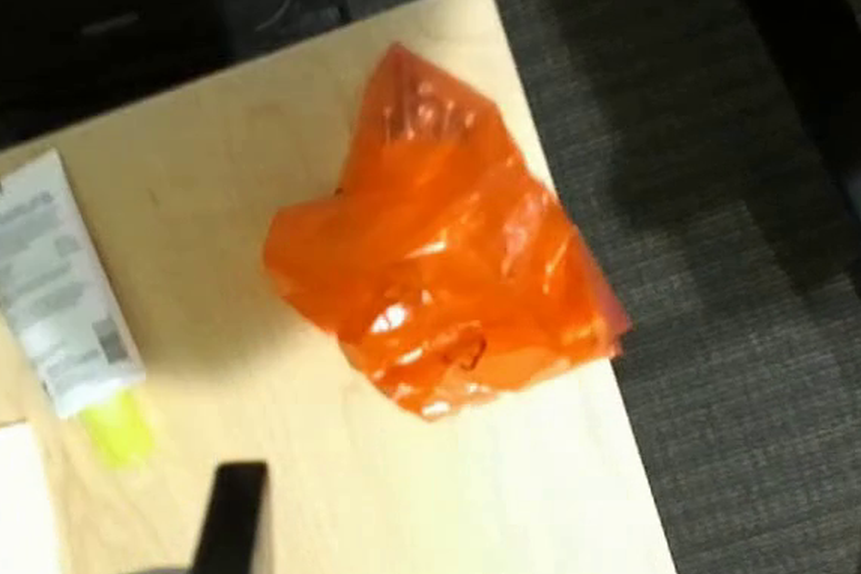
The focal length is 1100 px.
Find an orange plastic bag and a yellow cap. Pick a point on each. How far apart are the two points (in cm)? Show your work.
Orange plastic bag: pixel (444, 257), depth ≈ 40.5 cm
Yellow cap: pixel (119, 432), depth ≈ 43.5 cm
Difference in the image plane ≈ 14.2 cm
Depth difference = 43.5 - 40.5 = 3.0 cm
Straight-line distance = √(difference in the image plane² + depth difference²) = √(14.2² + 3.0²) = 14.5 cm
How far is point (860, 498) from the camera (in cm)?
122.8
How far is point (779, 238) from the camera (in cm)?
118.4
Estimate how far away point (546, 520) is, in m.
0.454
